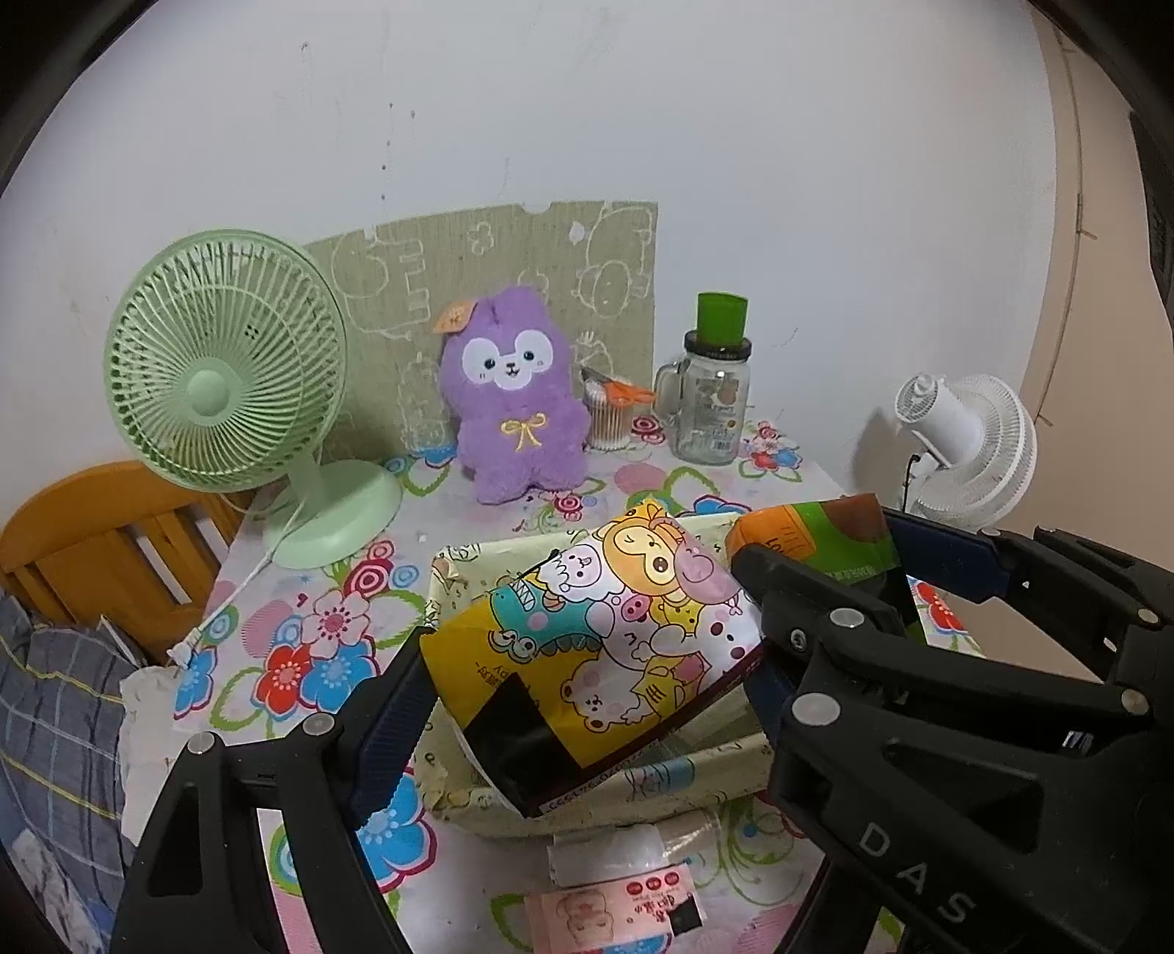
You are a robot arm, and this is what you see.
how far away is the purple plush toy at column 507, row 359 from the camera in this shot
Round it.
42 cm
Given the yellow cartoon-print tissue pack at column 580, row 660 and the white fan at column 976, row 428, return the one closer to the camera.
the yellow cartoon-print tissue pack
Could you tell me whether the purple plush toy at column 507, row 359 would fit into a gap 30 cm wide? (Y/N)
Y
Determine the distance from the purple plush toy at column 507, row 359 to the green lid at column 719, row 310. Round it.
22 cm
